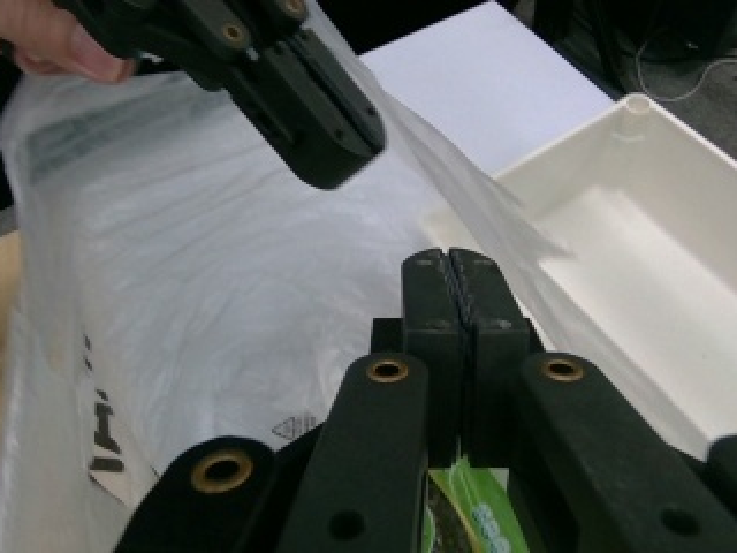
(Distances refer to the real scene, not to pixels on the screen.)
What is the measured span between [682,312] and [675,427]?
8.5 cm

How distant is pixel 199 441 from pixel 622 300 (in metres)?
0.314

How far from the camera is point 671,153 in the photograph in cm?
33.7

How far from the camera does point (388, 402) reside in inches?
2.58

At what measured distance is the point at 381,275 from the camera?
39.9cm

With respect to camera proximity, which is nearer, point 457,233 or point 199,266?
point 457,233

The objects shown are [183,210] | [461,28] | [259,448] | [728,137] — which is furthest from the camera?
[728,137]

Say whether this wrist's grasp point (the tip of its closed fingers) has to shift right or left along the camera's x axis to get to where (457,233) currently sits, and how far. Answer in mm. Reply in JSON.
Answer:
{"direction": "right", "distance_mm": 41}

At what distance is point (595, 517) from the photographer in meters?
0.049

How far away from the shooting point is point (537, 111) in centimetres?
46.0

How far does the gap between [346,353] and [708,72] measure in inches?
60.81

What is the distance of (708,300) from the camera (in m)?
0.339

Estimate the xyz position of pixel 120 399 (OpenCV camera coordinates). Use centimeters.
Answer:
(-17.7, 8.9, 37.7)

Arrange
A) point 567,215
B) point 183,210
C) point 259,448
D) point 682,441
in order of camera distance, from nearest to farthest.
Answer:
point 259,448
point 682,441
point 567,215
point 183,210

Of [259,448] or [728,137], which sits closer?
[259,448]

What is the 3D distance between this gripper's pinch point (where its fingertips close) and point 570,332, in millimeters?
264

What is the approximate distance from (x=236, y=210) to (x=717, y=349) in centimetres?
39.7

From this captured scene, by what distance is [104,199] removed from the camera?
475 mm

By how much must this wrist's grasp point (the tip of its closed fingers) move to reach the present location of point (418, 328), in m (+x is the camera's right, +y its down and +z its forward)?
(-0.011, 0.002, -0.031)

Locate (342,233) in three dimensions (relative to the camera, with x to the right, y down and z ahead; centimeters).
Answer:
(-2.1, -3.6, 42.6)

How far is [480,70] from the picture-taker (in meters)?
0.502

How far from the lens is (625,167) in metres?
0.377

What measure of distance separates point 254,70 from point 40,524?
0.361 metres

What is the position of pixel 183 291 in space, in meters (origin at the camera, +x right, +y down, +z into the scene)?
(-0.151, 0.012, 0.427)

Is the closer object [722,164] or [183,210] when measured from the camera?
[722,164]

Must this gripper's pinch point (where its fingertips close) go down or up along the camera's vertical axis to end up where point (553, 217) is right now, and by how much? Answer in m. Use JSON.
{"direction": "up", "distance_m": 0.054}

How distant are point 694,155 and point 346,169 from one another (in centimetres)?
29.3
